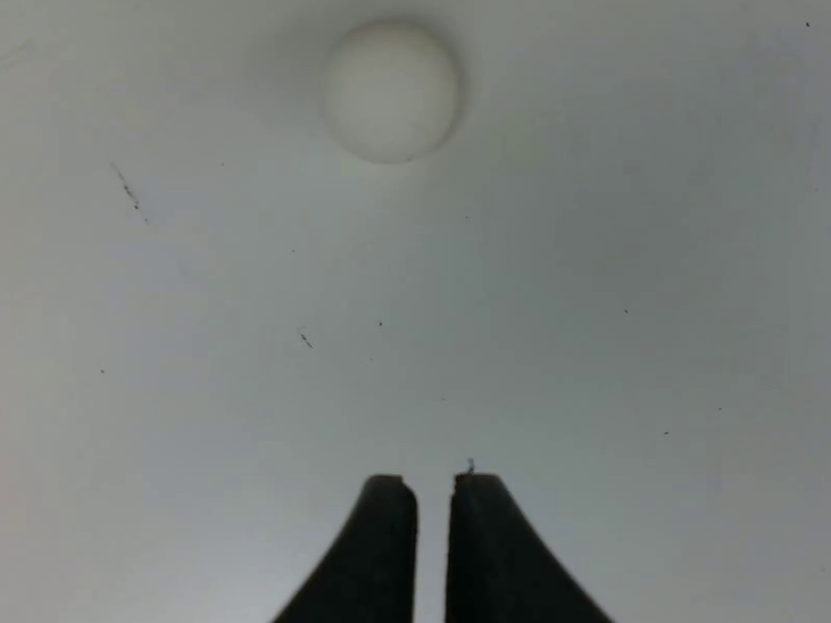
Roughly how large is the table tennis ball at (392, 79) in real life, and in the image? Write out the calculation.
Real size: about 4.5 cm
Edge pixels: (392, 22), (392, 162)
Apparent size = 162 - 22 = 140 px
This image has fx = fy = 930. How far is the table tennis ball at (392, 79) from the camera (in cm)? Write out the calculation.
Distance from the camera = focal length * real size / apparent size = 930 * 4.5 / 140 = 29.9 cm
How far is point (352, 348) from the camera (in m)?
0.28
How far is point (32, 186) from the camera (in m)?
0.29
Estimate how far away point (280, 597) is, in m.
0.27
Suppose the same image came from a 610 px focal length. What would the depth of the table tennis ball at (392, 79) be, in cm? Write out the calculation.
Distance from the camera = focal length * real size / apparent size = 610 * 4.5 / 140 = 19.6 cm
